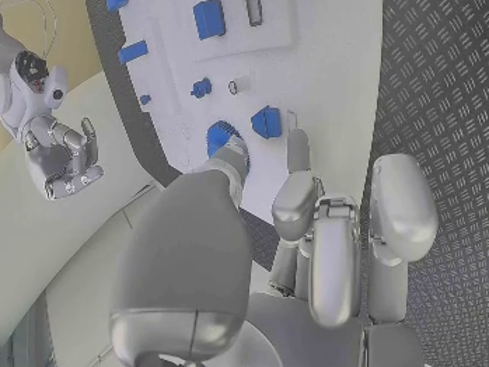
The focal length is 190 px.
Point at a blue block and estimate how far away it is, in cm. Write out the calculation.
Pixel: (209, 16)
Opposite edges: (206, 2), (213, 35)
Apparent size = sqrt((213 - 206)^2 + (35 - 2)^2) = 34 px
Physical size: about 2.1 cm
Depth = focal length * physical size / apparent size = 190 * 2.1 / 34 = 11.7 cm
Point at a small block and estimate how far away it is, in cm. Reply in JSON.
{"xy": [129, 52], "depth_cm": 17.5}
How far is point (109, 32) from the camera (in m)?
0.289
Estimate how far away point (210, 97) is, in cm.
18.8
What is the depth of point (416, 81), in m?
0.079
